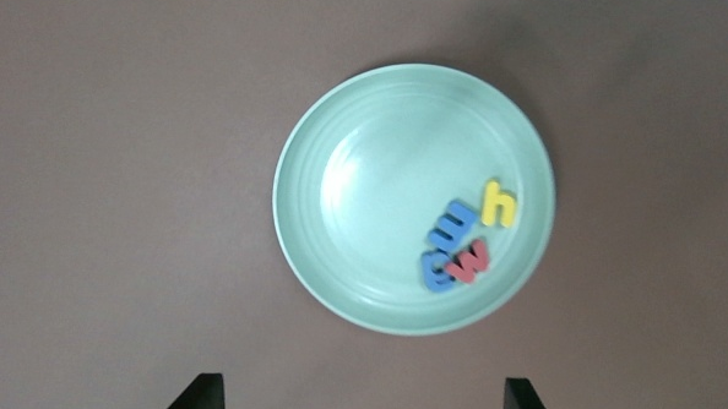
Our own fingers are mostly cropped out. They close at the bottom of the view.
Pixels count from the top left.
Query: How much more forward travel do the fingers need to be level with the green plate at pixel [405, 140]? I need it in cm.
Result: about 19.4 cm
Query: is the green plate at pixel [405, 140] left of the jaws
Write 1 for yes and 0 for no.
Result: 0
